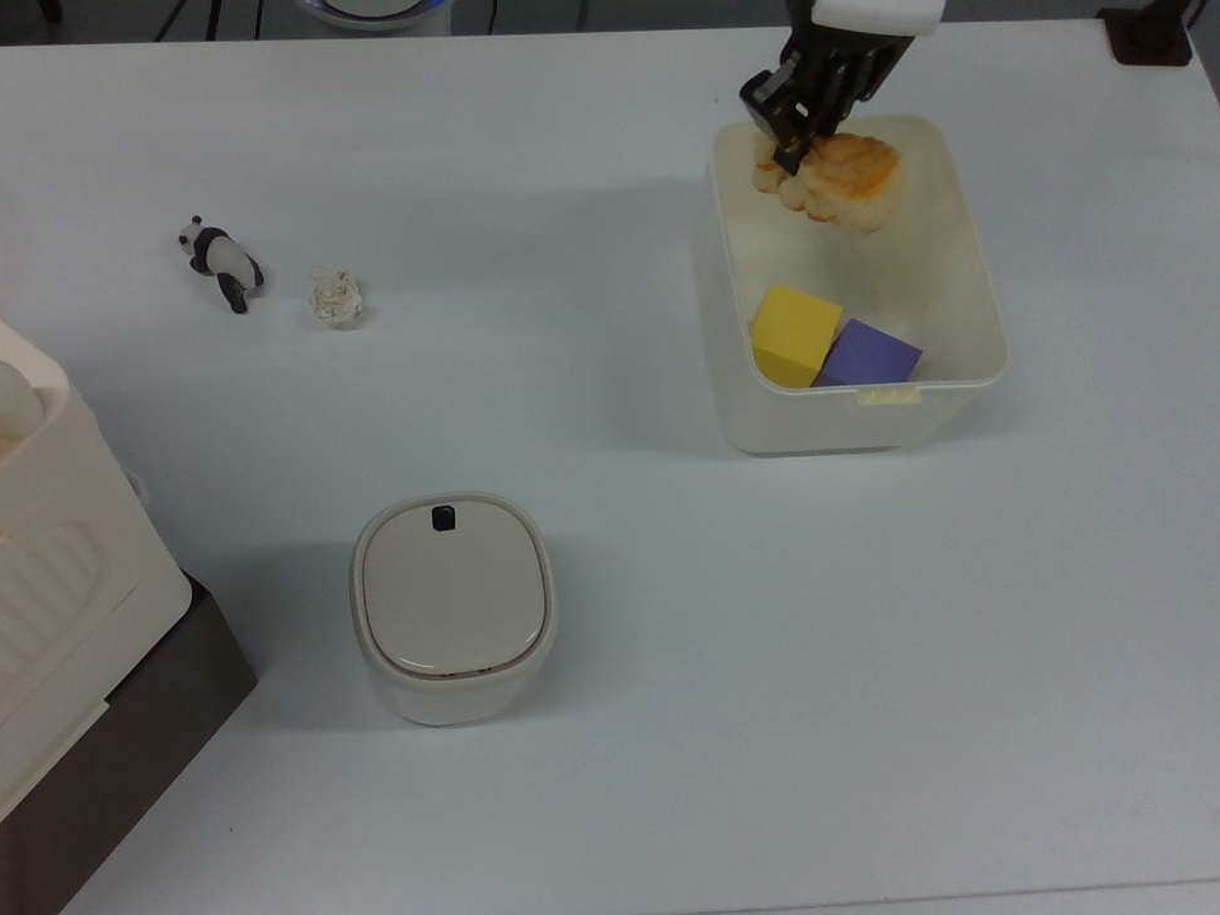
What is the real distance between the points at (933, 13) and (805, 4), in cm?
9.9
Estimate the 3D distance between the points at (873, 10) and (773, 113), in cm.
12.2
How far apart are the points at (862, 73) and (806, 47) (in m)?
0.062
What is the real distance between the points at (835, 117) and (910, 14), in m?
0.178
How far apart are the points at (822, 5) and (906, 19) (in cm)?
4.3
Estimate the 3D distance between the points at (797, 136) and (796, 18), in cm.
9.7
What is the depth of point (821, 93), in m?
0.711
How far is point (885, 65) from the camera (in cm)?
73.8
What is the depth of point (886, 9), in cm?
58.0
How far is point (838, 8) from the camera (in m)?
0.586
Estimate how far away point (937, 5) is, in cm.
57.5
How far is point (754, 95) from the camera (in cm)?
69.8
